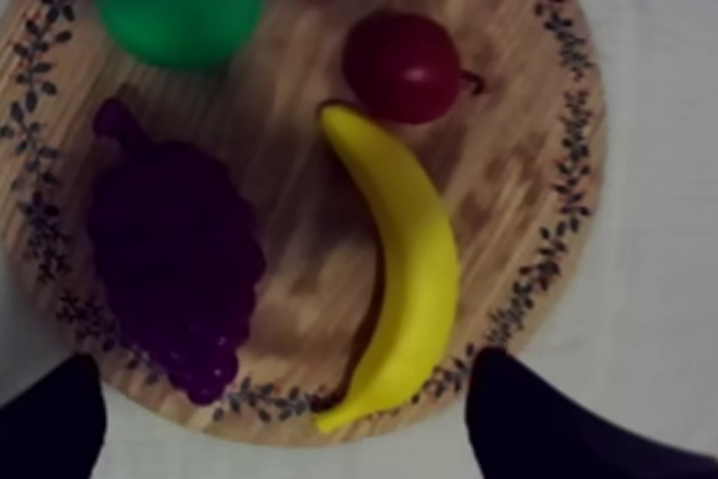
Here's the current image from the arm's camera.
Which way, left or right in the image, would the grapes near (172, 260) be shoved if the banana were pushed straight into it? left
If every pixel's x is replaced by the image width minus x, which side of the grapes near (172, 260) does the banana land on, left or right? left
